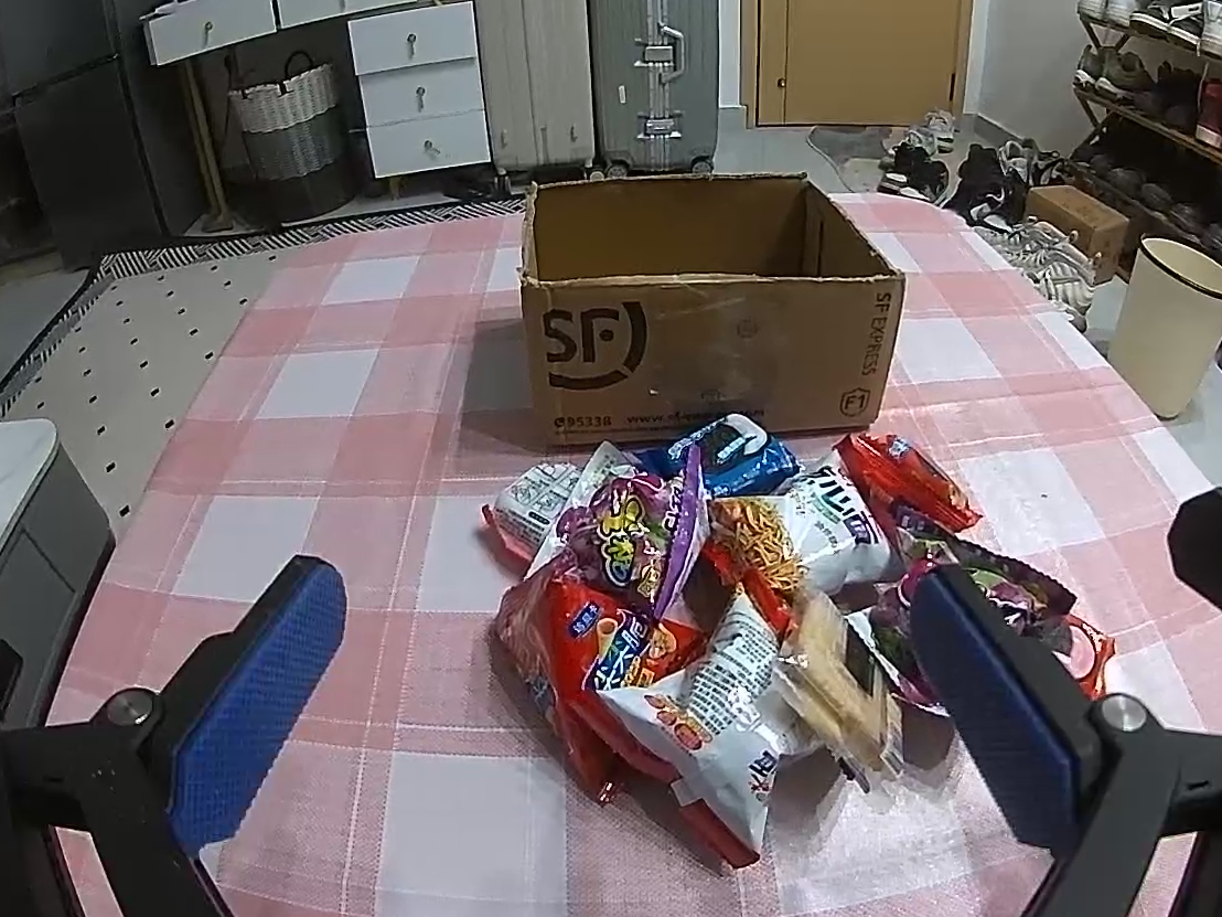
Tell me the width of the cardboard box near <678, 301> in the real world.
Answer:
240 mm
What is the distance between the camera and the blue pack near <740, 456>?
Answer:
422 mm
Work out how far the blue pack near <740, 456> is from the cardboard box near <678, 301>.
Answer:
104 mm
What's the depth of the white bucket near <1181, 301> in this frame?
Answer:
1072 mm
